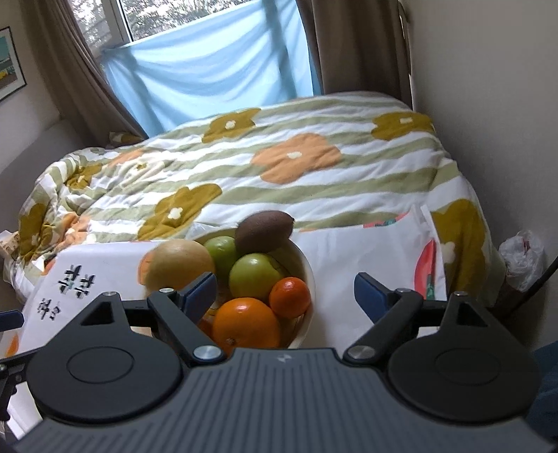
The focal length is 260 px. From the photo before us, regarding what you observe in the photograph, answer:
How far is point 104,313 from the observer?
0.074 metres

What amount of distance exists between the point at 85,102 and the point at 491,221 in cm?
233.3

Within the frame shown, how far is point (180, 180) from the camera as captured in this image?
0.924 meters

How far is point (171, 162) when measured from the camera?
105.1 centimetres

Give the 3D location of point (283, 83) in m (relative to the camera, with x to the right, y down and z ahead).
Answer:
(0.022, -0.840, 1.390)

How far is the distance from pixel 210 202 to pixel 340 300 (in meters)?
0.573

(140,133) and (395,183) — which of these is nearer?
(395,183)

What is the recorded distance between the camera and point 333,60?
3.660 ft

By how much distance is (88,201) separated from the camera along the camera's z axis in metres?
0.996

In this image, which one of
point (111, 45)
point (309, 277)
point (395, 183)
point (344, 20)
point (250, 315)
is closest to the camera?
point (250, 315)

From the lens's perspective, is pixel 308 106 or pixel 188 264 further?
pixel 308 106

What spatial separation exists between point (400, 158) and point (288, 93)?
101.7cm

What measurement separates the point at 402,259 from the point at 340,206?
0.361 m

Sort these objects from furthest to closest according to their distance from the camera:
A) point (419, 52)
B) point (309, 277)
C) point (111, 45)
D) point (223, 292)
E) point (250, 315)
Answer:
1. point (111, 45)
2. point (419, 52)
3. point (223, 292)
4. point (309, 277)
5. point (250, 315)

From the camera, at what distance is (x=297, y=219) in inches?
24.72

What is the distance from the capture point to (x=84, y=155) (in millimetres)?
1257

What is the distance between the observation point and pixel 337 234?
32.2cm

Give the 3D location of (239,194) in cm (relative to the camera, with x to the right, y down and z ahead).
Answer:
(-11.4, -9.2, 74.2)

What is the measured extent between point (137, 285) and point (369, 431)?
37.8 centimetres

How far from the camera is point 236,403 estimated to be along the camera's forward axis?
0.141 ft

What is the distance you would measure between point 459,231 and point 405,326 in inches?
19.79

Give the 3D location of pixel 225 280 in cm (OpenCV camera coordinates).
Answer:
(-5.7, 5.8, 27.5)

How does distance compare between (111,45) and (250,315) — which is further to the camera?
(111,45)
